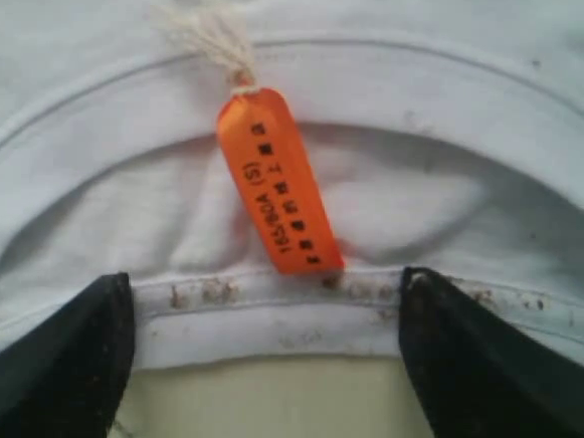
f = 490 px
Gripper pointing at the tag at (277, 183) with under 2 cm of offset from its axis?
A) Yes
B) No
B
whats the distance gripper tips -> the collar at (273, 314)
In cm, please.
1.1 cm
